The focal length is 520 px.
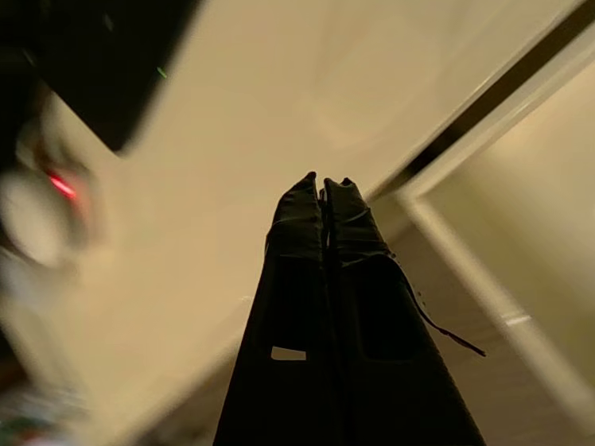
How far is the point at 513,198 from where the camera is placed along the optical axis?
0.353 m

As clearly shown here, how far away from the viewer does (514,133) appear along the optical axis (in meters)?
0.336

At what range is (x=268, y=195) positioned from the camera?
13.63 inches

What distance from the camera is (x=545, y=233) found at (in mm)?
350
